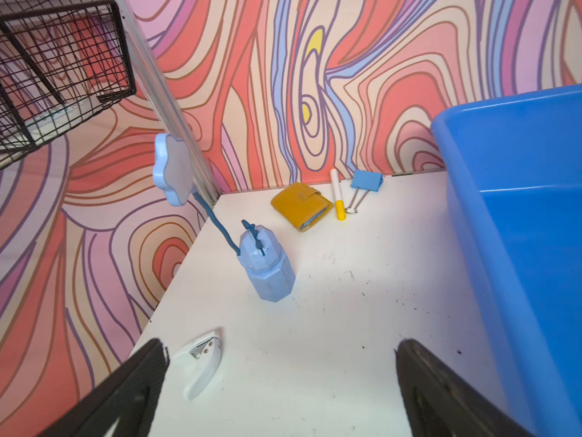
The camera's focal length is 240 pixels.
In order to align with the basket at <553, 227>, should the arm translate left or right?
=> right
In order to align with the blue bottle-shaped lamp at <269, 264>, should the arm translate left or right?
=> left
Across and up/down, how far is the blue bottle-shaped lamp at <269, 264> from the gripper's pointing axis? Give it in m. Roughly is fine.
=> left by 0.01, down by 0.10
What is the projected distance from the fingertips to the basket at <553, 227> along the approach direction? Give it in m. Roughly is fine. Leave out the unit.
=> 0.20
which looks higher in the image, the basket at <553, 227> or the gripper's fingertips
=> the basket at <553, 227>
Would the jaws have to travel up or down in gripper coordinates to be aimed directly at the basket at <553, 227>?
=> down
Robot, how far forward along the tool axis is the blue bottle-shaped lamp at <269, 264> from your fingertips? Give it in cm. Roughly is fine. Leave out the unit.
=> 18
